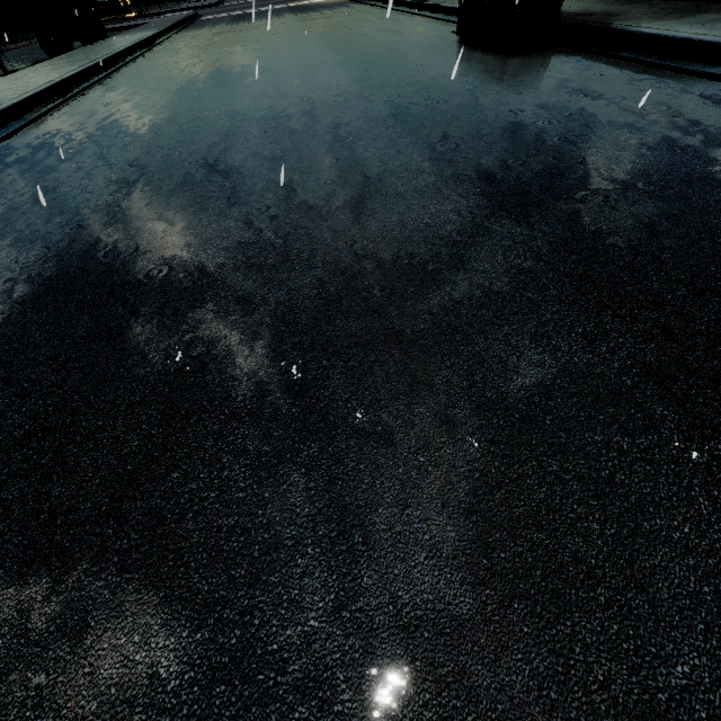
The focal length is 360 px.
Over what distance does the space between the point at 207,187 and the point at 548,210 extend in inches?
135

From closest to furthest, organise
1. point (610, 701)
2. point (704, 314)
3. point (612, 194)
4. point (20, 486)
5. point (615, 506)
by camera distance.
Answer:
point (610, 701) < point (615, 506) < point (20, 486) < point (704, 314) < point (612, 194)

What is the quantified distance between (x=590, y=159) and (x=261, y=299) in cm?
340

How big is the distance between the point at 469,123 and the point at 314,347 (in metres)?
4.13

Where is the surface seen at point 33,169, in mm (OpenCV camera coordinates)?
(-4603, -2686, 5070)

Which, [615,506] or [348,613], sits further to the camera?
[615,506]

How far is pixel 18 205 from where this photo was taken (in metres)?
4.16

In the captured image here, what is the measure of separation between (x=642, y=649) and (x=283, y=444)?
1.43 metres

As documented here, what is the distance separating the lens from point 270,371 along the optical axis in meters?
2.01

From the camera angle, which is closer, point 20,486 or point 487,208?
point 20,486

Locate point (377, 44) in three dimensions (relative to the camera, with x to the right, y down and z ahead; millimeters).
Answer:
(469, -8492, 9688)

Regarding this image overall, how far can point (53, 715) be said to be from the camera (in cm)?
112

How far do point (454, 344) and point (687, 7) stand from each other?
1051cm

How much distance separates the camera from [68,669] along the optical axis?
119 cm

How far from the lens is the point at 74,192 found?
428 centimetres

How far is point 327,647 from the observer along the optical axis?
1164mm

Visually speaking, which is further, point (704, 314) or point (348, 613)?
point (704, 314)

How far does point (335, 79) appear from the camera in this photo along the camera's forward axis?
717 centimetres

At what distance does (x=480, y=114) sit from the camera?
4.73 m

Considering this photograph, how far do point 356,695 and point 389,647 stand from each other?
154 mm

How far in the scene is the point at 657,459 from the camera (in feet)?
4.81

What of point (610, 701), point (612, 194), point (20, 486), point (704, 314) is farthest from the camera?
point (612, 194)

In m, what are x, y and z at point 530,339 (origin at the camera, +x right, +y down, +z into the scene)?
(0.93, -0.11, 1.97)
